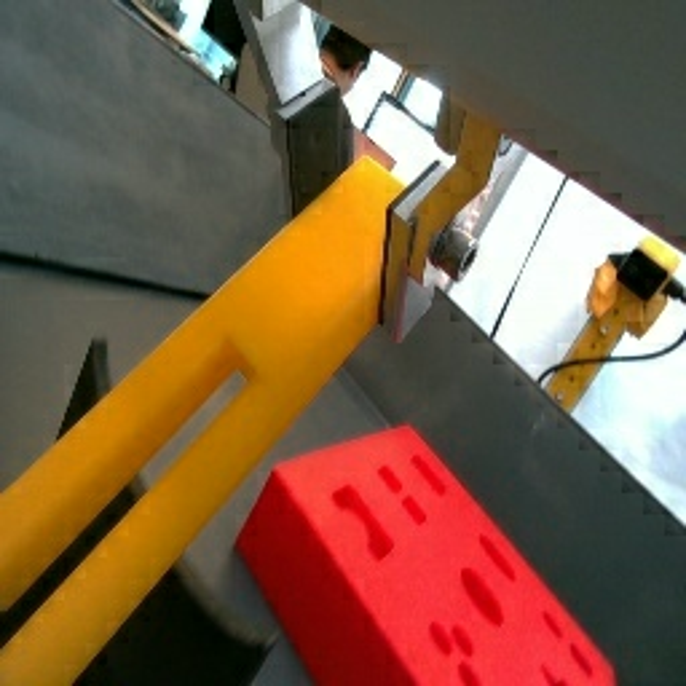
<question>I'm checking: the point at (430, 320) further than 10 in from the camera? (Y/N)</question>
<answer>Y</answer>
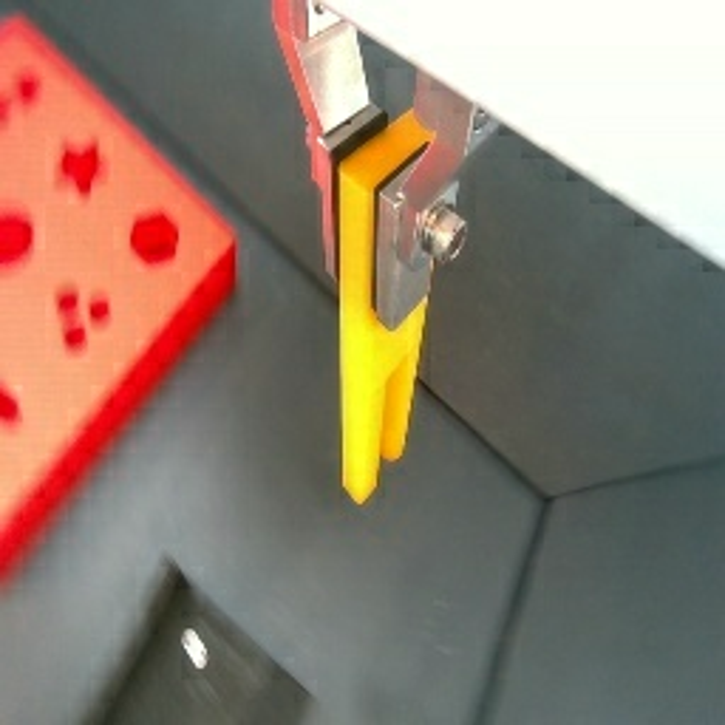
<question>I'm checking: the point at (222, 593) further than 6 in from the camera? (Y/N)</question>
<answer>Y</answer>
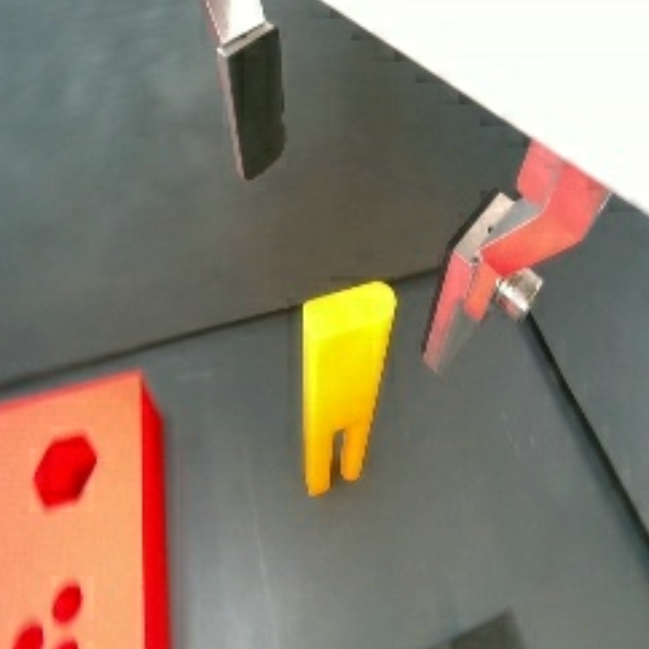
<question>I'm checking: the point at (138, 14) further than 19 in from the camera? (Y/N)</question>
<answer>N</answer>
